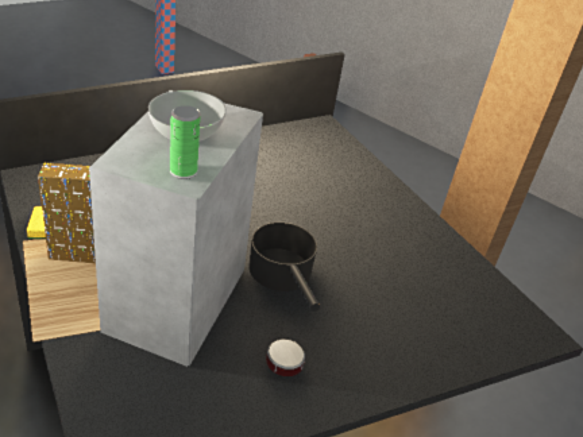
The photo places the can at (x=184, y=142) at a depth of 1.16 meters.
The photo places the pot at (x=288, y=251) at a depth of 1.82 meters.
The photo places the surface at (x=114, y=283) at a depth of 1.38 meters.
